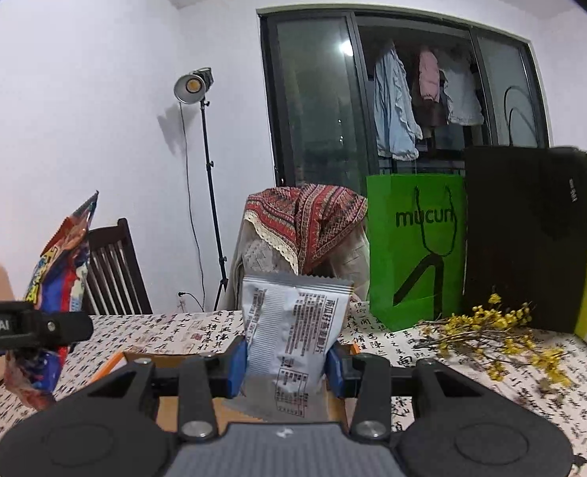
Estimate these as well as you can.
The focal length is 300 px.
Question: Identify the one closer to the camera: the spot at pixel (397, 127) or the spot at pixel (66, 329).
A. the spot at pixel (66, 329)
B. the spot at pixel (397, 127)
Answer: A

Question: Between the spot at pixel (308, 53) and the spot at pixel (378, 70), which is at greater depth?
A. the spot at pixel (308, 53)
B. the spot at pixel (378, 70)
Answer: B

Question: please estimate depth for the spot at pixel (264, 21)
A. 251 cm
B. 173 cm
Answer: B

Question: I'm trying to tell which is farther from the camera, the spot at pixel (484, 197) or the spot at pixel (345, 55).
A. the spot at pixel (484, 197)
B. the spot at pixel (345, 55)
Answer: B

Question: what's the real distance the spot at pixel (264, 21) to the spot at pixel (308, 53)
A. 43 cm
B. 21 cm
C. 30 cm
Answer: A

